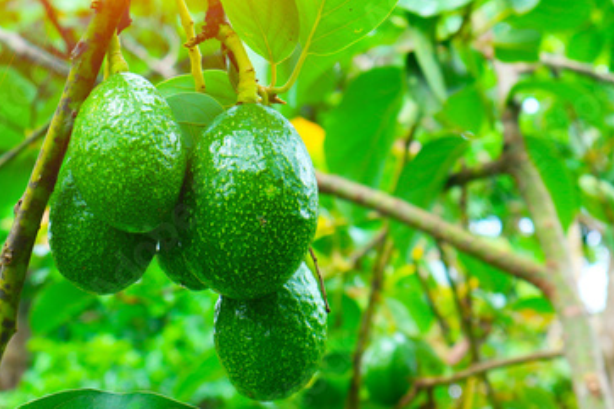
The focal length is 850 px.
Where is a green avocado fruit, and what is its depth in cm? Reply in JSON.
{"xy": [250, 202], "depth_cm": 45.4}
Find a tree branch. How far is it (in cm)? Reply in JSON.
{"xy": [438, 229], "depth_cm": 84.2}
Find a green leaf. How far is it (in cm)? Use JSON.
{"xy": [104, 401], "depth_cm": 50.7}
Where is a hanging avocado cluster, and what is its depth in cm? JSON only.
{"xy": [199, 223], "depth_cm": 47.0}
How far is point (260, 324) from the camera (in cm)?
49.0
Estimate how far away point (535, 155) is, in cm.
98.3
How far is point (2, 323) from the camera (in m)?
0.458
